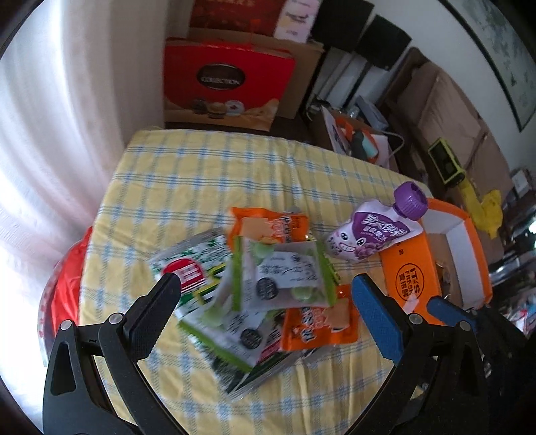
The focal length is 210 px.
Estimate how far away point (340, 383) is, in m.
0.146
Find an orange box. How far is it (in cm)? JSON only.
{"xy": [442, 227], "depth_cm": 28.5}
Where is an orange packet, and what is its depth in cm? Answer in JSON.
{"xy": [263, 225], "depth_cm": 19.4}
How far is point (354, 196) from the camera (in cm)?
27.6
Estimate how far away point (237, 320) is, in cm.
13.5
